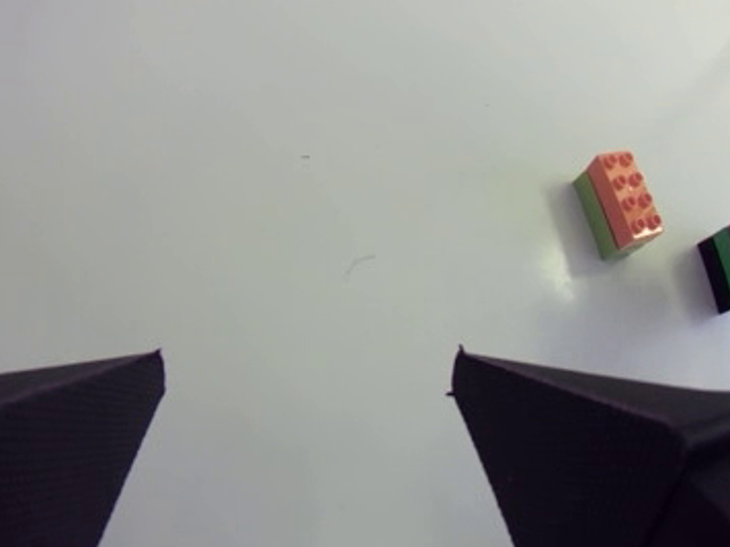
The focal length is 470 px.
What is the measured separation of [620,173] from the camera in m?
0.279

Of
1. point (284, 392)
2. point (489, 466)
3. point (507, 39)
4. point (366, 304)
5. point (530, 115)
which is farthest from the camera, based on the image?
point (507, 39)

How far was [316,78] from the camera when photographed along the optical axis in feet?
1.029

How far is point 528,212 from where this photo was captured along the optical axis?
0.999ft

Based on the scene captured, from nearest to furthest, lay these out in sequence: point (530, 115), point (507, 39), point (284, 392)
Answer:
point (284, 392)
point (530, 115)
point (507, 39)

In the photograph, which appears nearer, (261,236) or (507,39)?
(261,236)

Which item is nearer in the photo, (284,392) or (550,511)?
(550,511)

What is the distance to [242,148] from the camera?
288 millimetres

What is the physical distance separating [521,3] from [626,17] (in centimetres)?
15.1

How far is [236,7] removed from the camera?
32.8 centimetres

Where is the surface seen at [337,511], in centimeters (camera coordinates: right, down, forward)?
(-1.2, 13.0, 23.2)

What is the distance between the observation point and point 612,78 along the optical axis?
0.365m

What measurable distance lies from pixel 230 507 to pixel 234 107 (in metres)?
0.254

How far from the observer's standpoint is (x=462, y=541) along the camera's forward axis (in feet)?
0.771

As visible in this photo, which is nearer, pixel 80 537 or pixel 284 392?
pixel 80 537

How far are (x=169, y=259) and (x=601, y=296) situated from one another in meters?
0.284

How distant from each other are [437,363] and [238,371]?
4.43 inches

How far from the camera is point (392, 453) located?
0.246 m

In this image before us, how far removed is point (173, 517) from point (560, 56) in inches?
17.95

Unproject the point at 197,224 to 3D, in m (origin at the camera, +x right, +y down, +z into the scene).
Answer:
(-0.101, -0.029, 0.268)

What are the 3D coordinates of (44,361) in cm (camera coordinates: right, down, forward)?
(-19.0, 5.7, 22.9)

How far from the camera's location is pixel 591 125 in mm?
341

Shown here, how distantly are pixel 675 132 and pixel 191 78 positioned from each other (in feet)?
1.417
